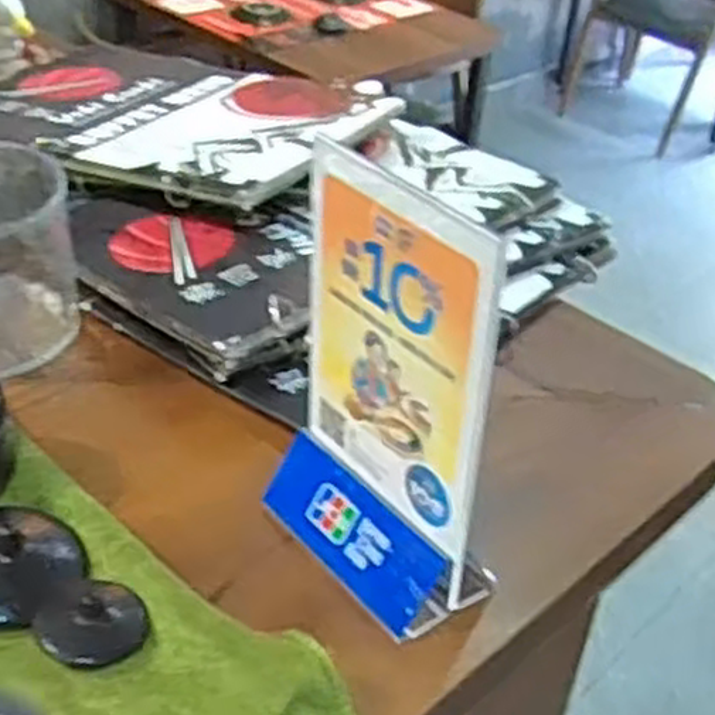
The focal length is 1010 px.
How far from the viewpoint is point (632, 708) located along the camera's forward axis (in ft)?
5.694

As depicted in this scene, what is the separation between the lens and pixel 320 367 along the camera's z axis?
455mm

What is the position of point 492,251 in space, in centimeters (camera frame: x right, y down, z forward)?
(4.5, -3.5, 33.8)

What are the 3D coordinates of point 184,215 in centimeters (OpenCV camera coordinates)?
(-10.8, -8.8, 64.4)

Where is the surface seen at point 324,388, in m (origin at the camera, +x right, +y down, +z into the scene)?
(-0.015, 0.014, 0.459)

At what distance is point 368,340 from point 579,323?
272 mm

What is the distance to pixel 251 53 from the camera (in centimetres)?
215.8

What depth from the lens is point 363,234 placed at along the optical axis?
39.6 centimetres

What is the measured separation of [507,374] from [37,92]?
42.0 centimetres

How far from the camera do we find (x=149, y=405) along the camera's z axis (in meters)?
0.552

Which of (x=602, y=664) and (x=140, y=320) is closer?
(x=140, y=320)

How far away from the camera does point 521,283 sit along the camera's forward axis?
0.641 metres

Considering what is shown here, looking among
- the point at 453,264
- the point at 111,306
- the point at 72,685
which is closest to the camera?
the point at 453,264

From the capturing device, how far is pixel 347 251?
40.6 centimetres

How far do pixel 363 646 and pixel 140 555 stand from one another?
4.06 inches

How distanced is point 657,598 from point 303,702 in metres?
1.682

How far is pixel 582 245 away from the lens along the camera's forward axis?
26.66 inches

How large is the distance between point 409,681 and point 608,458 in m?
0.195

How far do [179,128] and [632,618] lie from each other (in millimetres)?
1474

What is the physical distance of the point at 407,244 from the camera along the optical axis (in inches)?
14.75

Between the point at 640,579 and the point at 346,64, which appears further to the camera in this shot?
the point at 346,64

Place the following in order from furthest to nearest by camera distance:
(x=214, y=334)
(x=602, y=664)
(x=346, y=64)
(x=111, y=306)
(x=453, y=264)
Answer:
(x=346, y=64), (x=602, y=664), (x=111, y=306), (x=214, y=334), (x=453, y=264)

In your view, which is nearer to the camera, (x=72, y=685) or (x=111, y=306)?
(x=72, y=685)
